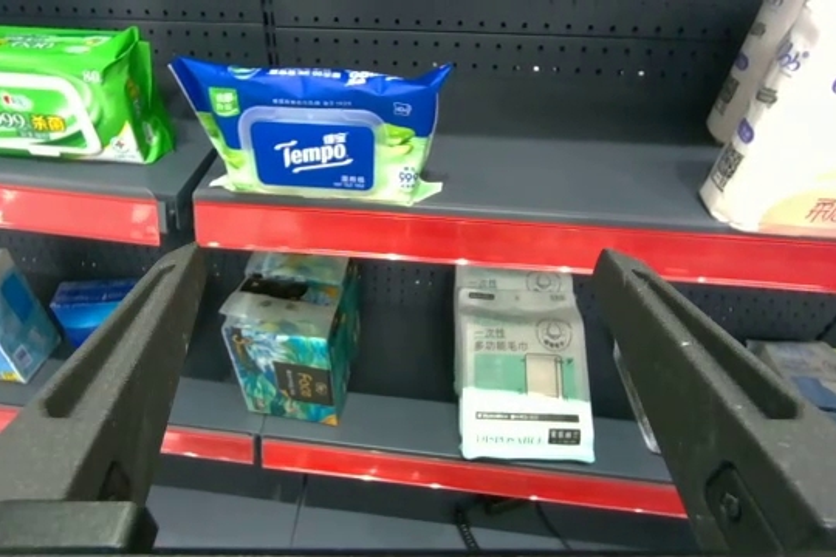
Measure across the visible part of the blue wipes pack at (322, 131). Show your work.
True size ≈ 18.1 cm
Edge pixels: (204, 127), (433, 135)
Apparent size = √((433 − 204)² + (135 − 127)²) = 229 px
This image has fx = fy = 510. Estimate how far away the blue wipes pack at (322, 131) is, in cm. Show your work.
Depth = focal length × true size ÷ apparent size = 510 × 18.1 ÷ 229 = 40.3 cm
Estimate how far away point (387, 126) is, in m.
0.380
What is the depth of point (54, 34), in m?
0.437
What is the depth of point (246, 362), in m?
0.635
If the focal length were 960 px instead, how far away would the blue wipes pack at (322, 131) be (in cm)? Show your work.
Depth = focal length × true size ÷ apparent size = 960 × 18.1 ÷ 229 = 75.9 cm
